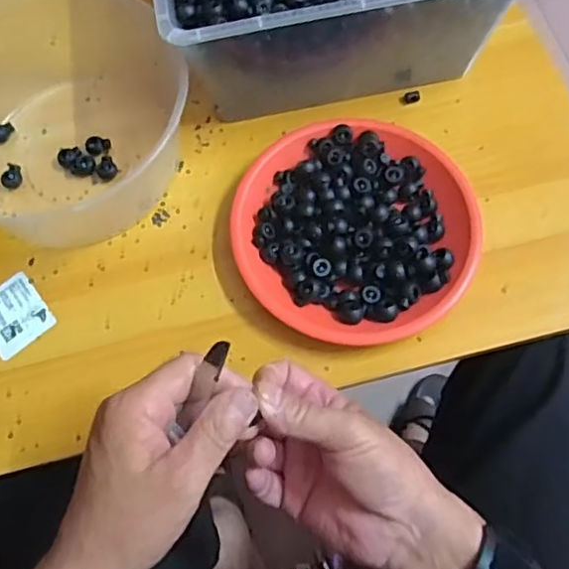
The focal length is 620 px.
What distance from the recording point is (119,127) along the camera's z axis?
0.557 metres

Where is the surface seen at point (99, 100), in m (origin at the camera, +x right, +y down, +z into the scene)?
(-0.177, -0.177, 0.572)

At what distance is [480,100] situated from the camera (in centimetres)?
55.2

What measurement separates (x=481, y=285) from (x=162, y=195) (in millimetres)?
279

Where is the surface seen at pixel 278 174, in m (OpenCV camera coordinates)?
(-0.005, -0.095, 0.522)

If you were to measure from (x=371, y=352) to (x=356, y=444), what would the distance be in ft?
0.458

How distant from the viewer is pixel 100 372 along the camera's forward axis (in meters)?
0.492

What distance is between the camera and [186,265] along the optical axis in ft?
1.697

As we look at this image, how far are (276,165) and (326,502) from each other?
268 mm

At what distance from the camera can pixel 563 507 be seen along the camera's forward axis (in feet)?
1.544

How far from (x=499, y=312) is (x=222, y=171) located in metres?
0.260

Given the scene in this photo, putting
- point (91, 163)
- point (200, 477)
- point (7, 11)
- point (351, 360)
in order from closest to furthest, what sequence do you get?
point (200, 477), point (351, 360), point (91, 163), point (7, 11)

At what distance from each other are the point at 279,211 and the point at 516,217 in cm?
19.8

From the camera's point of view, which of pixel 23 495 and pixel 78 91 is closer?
pixel 23 495

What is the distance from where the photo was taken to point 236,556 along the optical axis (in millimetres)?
788

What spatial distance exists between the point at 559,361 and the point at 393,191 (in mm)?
183

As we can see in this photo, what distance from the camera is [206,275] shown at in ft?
1.683

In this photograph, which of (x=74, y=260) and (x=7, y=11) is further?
(x=7, y=11)

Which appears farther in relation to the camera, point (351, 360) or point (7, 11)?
point (7, 11)

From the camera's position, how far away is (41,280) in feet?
1.700

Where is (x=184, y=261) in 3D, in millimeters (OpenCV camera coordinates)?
(-84, -21, 519)

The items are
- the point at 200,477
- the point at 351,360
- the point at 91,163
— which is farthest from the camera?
the point at 91,163

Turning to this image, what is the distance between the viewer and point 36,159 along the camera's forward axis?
55.7 centimetres
